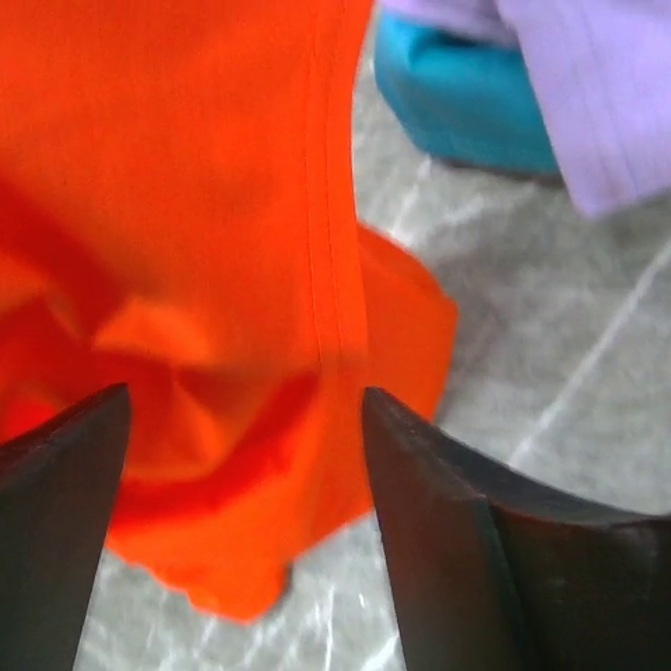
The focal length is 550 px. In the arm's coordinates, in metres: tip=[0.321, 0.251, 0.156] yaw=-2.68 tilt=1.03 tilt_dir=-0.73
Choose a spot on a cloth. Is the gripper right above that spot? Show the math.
Cloth: at (610, 63)
Where the gripper would land: (405, 381)
Error right in the picture ~ 0.087 m
Error up in the picture ~ 0.102 m
Picture right, in the arm's axes = (cos(yaw), sin(yaw)) = (cos(-2.68), sin(-2.68)) = (-0.895, -0.445)
Picture up, in the arm's axes = (-sin(yaw), cos(yaw)) = (0.445, -0.895)
Move = error right * picture right + error up * picture up = 0.087 * (-0.895, -0.445) + 0.102 * (0.445, -0.895) = (-0.032, -0.130) m
Target = tip + move = (0.321, 0.251) + (-0.032, -0.130) = (0.289, 0.121) m
Distance to move = sqrt((-0.032)**2 + (-0.130)**2) = 0.134 m
Lined up (within 0.02 m)? 0.134 >= 0.02, so no
